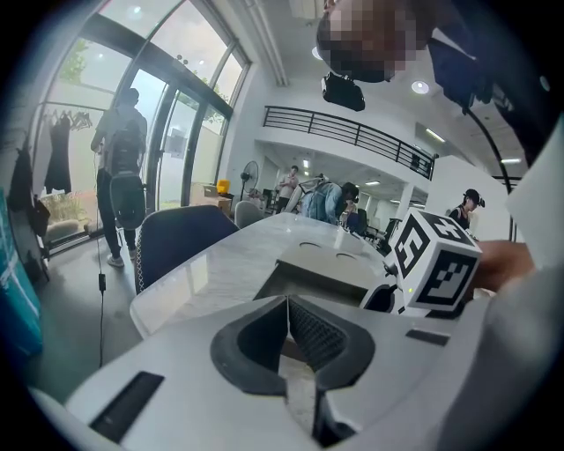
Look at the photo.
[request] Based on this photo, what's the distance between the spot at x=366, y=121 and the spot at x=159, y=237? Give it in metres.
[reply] Approx. 4.82 m.
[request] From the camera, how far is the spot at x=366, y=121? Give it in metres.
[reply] Approx. 2.83 m.
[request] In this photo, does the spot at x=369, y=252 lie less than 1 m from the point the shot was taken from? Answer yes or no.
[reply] Yes.
